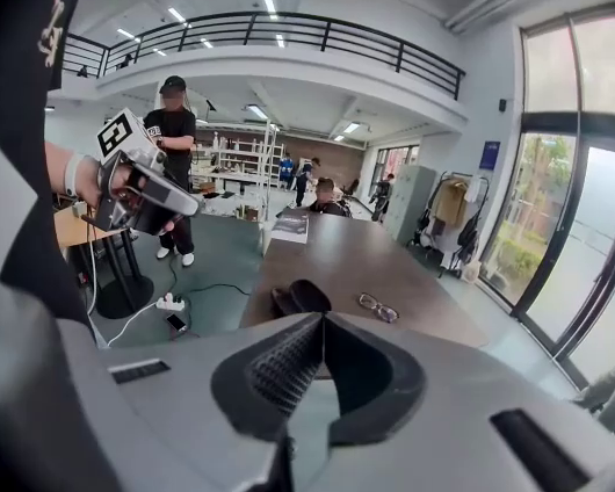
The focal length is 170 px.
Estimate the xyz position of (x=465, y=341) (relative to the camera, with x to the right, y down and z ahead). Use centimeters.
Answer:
(50.4, 32.4, 40.8)

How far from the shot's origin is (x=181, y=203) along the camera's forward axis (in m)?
0.219

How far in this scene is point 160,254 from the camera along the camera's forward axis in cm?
184.2

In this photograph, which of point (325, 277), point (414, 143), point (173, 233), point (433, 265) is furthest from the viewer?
point (414, 143)

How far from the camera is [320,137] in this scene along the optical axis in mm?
4687

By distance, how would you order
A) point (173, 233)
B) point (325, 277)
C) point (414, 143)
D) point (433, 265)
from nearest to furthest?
point (325, 277), point (173, 233), point (433, 265), point (414, 143)

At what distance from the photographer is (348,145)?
4673mm

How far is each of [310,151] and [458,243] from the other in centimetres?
456.7

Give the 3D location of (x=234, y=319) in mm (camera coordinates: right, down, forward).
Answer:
(-604, 614, 1375)

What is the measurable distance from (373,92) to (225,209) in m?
3.413

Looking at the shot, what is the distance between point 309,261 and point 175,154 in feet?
5.202

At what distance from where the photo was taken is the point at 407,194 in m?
3.189

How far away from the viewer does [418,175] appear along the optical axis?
9.473ft

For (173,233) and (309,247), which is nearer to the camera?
(309,247)

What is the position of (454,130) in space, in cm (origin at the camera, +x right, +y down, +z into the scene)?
(255.2, -200.4, 210.1)

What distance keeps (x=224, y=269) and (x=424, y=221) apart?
3.259 metres

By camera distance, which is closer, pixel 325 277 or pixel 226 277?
pixel 325 277

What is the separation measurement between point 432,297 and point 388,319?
27.0 centimetres

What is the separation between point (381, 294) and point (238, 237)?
245.6 centimetres

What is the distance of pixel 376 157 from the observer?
4618 millimetres

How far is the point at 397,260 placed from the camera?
0.857 meters

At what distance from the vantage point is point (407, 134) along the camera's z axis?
363.6cm

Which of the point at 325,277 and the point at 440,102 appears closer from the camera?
the point at 325,277
